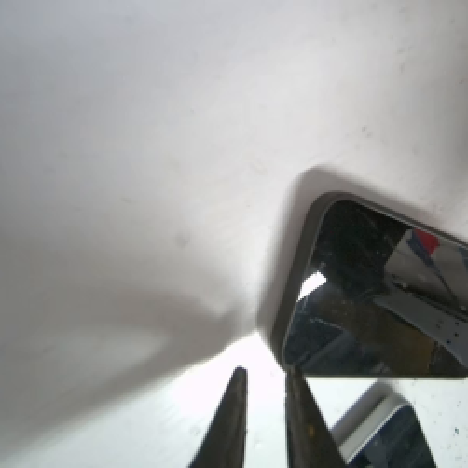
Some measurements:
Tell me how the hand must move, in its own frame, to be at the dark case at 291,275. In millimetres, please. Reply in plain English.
Along the gripper's own axes, the dark case at 291,275 is offset from the fingertips by 12 mm right, 22 mm up and 28 mm forward.
